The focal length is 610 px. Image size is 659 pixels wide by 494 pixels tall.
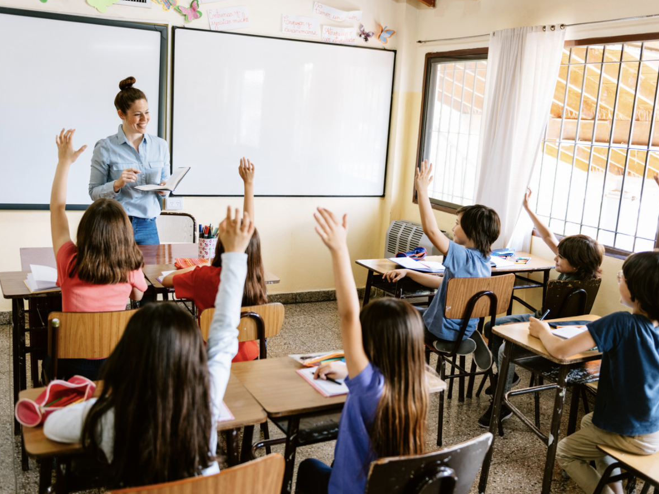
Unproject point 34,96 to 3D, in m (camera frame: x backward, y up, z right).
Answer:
(-4.03, 0.98, -1.92)

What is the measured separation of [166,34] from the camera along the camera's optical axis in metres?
4.28

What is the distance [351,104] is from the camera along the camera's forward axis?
5055 millimetres

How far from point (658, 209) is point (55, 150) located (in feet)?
12.6

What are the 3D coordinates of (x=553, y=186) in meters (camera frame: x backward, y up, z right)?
(-4.18, 0.42, 1.55)

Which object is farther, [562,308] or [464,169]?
[464,169]

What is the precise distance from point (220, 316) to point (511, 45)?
10.9 ft

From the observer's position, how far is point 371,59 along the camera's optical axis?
5062 mm

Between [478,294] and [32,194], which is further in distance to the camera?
[32,194]

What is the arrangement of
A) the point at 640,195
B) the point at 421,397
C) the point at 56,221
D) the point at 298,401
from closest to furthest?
the point at 421,397, the point at 298,401, the point at 56,221, the point at 640,195

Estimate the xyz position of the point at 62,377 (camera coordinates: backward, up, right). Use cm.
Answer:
(-230, -48, -99)

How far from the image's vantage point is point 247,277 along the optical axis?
236cm

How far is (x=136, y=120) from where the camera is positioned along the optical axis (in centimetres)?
336

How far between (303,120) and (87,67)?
5.32ft

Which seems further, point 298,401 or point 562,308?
point 562,308

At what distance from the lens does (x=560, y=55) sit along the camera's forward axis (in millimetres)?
3777

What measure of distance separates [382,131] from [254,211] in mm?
1313

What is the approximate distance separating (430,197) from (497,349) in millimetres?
2274

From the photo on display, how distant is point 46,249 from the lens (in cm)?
331

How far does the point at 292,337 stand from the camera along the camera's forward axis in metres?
4.32

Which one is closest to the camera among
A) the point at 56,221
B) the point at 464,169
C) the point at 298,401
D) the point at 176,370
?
the point at 176,370

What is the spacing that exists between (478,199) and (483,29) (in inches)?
49.8

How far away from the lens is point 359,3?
16.0 feet
